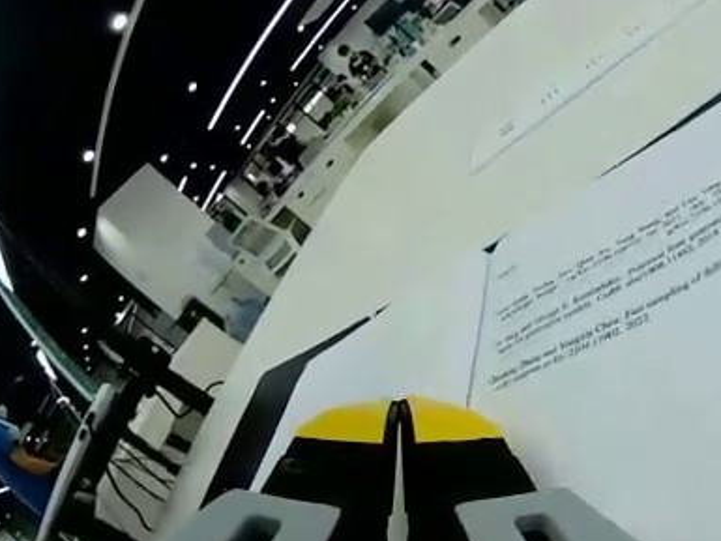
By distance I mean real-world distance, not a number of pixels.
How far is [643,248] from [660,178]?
32mm

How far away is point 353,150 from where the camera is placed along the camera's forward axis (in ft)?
8.220

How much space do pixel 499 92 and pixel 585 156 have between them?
24.1cm

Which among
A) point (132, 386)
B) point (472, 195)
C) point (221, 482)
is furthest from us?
point (132, 386)

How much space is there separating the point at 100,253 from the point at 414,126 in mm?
5191

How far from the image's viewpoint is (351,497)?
67 mm

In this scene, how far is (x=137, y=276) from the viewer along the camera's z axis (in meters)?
4.312

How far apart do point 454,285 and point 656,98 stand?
146mm

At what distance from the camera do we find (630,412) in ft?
0.250

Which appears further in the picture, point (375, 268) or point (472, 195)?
point (375, 268)

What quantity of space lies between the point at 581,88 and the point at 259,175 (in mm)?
5292

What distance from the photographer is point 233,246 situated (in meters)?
3.547

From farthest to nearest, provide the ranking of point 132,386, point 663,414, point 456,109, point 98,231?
point 98,231
point 456,109
point 132,386
point 663,414

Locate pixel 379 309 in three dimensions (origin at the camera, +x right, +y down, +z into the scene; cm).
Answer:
(1.3, 2.7, 27.5)

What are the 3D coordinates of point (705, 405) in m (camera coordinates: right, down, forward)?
(0.074, 0.033, 0.059)

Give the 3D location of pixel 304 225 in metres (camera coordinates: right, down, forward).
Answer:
(-0.459, -0.361, 3.193)

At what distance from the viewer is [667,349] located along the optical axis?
7.6cm

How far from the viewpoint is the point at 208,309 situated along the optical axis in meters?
4.205

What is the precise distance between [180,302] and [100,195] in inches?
69.99

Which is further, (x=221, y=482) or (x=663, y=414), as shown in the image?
(x=221, y=482)

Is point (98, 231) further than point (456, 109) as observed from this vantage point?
Yes

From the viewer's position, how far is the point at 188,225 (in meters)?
4.394

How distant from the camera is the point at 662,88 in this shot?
0.143 meters
